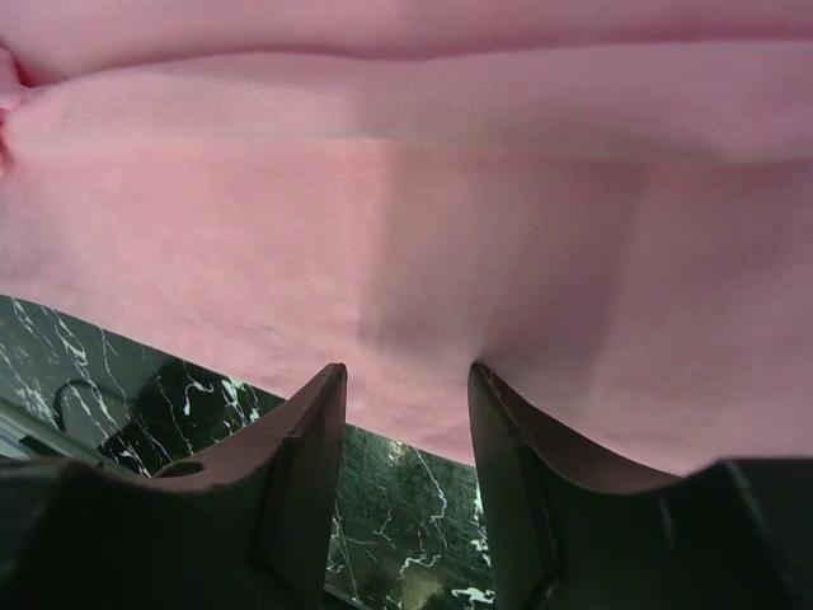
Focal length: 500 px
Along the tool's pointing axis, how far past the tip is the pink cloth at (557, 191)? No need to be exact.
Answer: 1 cm
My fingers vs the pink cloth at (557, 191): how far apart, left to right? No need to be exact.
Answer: right 3 cm
